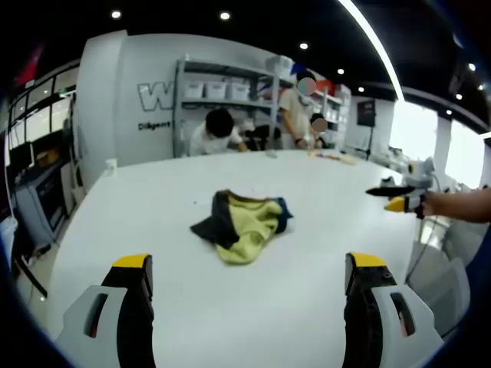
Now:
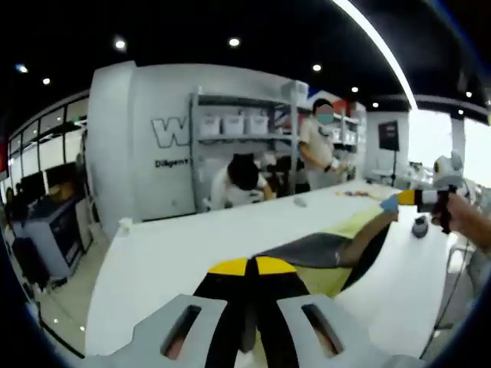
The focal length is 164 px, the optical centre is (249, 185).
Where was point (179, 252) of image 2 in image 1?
[157, 181]
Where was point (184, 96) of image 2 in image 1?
[171, 63]
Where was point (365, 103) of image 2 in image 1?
[351, 87]
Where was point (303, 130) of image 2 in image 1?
[283, 98]
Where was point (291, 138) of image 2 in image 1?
[271, 107]
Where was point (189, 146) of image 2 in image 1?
[173, 110]
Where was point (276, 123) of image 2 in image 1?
[258, 94]
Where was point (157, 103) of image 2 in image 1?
[145, 69]
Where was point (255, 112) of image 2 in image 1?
[237, 81]
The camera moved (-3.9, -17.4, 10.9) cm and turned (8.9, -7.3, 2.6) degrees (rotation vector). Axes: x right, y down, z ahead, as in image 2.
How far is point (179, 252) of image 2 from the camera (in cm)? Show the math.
In image 1: (157, 181)
Lens distortion: too large to triangulate
Estimated depth ≈ 58.8 cm
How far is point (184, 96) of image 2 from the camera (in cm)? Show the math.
In image 1: (171, 63)
Lens distortion: too large to triangulate
Estimated depth ≈ 212.4 cm
